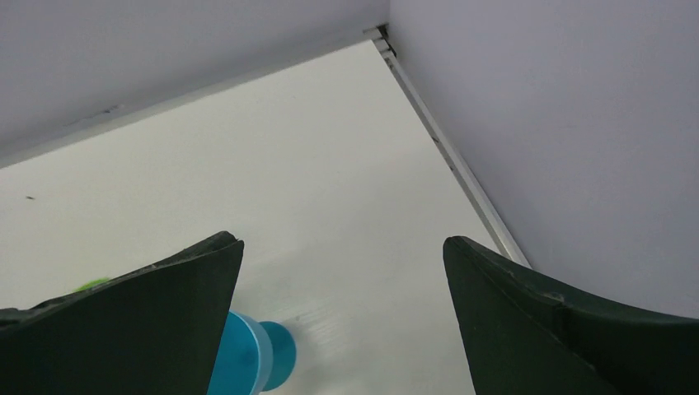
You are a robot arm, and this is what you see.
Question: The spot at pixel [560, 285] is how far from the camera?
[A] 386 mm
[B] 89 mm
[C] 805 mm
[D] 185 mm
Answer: B

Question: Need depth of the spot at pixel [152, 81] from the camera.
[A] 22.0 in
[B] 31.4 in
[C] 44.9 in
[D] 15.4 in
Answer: A

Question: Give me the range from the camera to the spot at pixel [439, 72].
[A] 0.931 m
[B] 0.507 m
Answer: B

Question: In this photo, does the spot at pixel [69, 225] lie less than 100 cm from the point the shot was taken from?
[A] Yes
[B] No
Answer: A

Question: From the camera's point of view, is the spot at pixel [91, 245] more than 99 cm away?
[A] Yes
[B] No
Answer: B

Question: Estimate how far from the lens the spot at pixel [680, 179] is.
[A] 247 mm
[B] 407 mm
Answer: A

